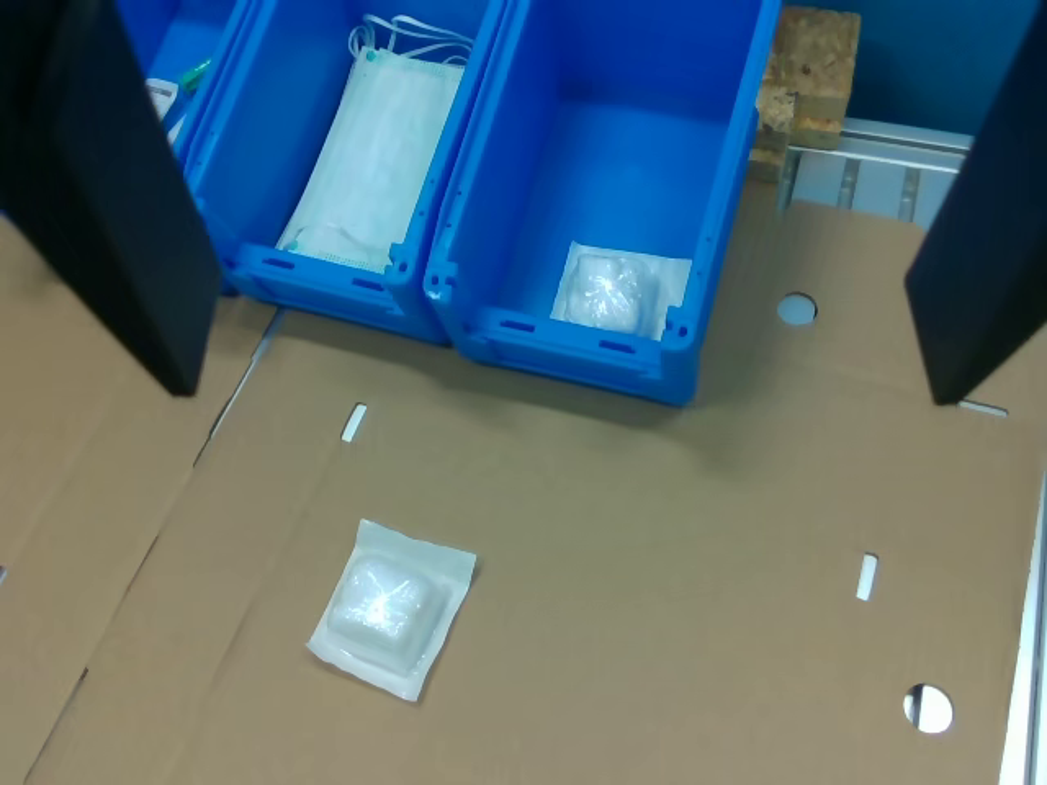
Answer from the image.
Width of the small translucent-white plastic cotton packet seen at (x=401, y=589) please. Give it in centimeters. Close to 6.5 centimetres.
If I'm looking through this camera, how far away is the small translucent-white plastic cotton packet seen at (x=401, y=589), in centimeters? 54.5 centimetres or so.
I want to know how far the brown cardboard seen at (x=663, y=625) is from the camera. Give it in centimeters. That's 55.4 centimetres.
